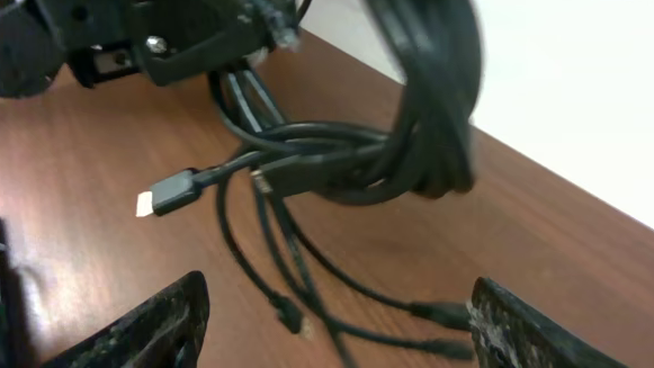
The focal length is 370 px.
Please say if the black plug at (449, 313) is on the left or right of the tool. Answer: right
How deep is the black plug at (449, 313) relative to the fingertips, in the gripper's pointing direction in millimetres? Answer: approx. 251 mm
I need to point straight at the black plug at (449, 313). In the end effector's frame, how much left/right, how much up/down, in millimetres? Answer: right by 126 mm and down by 272 mm
